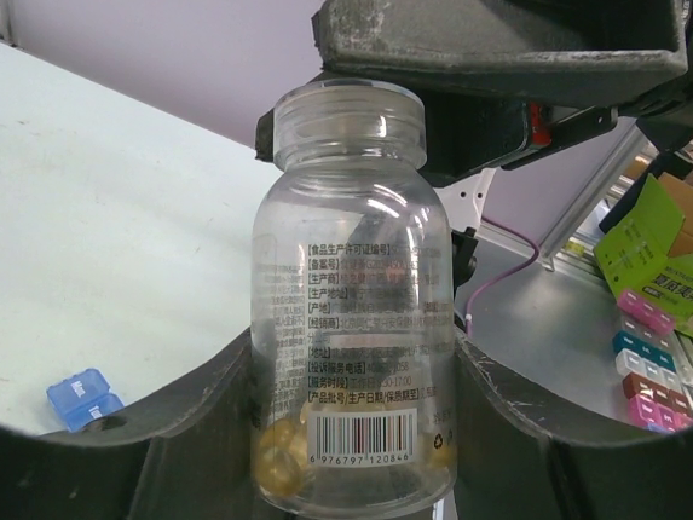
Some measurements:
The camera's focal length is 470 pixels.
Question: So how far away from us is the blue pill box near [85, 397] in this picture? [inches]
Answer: approximately 14.9 inches

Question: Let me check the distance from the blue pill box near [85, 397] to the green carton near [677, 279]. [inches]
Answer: approximately 32.4 inches

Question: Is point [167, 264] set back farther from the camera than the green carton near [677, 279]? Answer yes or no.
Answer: no

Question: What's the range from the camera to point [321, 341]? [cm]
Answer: approximately 10.3 centimetres

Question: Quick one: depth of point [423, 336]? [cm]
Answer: approximately 10.7 centimetres

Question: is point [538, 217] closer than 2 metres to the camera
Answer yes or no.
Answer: yes

